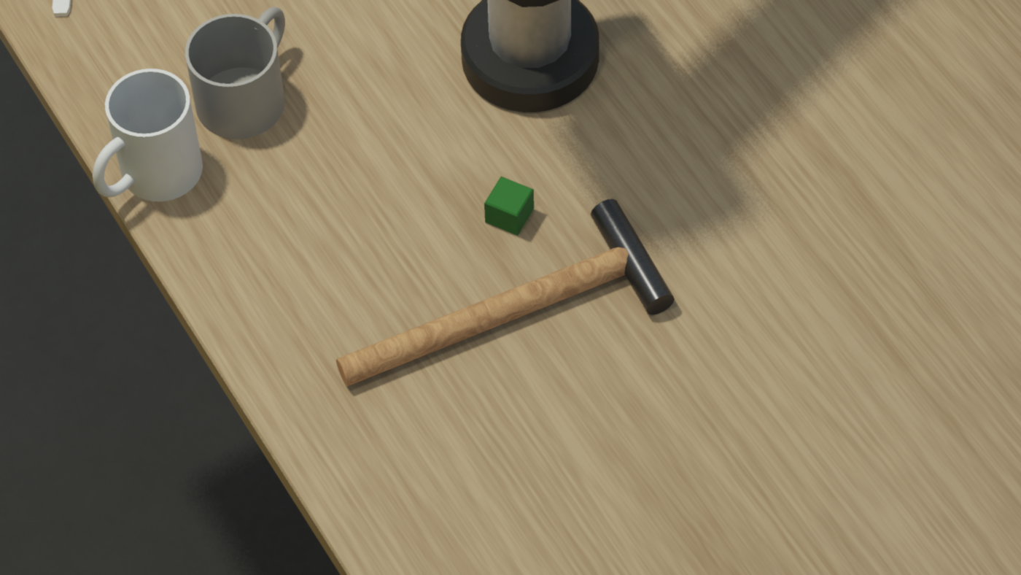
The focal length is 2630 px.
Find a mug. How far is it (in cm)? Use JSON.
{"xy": [237, 73], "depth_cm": 240.5}
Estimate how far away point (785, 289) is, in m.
2.27
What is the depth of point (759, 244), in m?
2.30
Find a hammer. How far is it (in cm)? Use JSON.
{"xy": [524, 299], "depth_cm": 224.4}
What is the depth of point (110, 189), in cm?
229.7
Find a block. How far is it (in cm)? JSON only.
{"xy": [509, 206], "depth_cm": 228.6}
